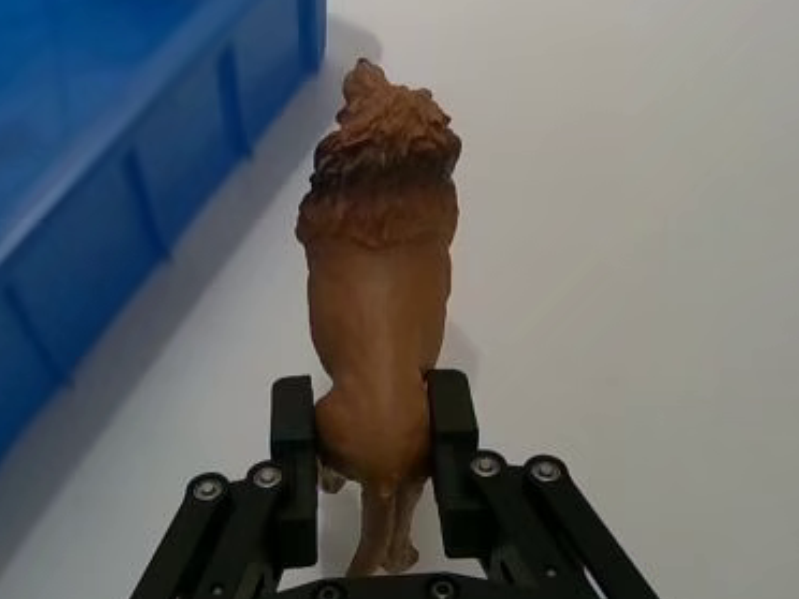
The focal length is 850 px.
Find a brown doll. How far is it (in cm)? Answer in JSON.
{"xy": [376, 217], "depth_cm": 16.8}
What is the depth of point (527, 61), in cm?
31.7
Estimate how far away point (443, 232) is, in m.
0.172
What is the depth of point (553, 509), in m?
0.138
